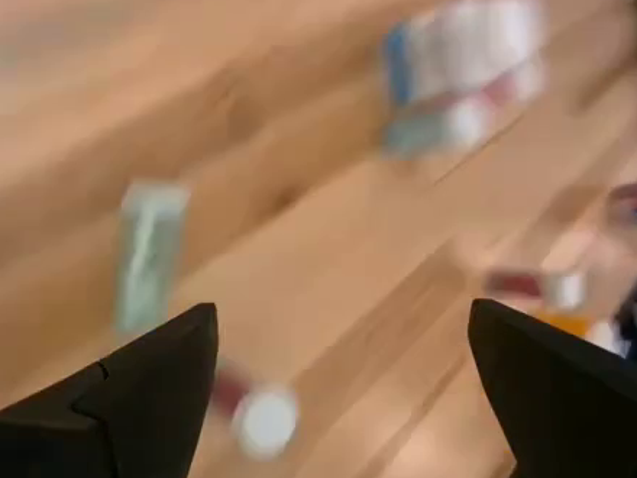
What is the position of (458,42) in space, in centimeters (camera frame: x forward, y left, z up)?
(26.2, -7.7, 10.8)

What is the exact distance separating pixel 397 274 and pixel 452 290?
2.48 inches

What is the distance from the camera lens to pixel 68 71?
0.195m

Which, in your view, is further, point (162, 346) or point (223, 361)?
point (223, 361)

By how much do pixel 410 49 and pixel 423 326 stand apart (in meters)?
0.188

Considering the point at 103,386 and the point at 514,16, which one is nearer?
the point at 103,386

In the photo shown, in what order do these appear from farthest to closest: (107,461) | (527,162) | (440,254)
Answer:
(527,162), (440,254), (107,461)

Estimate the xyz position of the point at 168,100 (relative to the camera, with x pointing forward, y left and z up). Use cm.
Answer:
(22.2, 7.2, 6.6)

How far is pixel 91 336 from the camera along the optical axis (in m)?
0.205

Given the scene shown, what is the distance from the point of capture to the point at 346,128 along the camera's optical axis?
0.291 meters

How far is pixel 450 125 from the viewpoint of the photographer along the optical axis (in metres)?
0.265

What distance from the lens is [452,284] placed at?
1.185ft

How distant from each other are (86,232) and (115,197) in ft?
0.066

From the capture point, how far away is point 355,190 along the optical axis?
0.298 metres

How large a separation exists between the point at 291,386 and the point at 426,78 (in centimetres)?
20.1

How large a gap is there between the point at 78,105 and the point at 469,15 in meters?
0.204

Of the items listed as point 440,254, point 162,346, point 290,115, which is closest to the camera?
point 162,346

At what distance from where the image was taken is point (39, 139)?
0.190 m

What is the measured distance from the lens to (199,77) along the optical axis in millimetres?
232

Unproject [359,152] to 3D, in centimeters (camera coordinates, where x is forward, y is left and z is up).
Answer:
(29.9, -2.6, 5.5)

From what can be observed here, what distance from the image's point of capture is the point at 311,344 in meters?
0.281

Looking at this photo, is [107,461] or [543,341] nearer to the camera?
[107,461]

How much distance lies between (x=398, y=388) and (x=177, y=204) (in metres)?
0.208
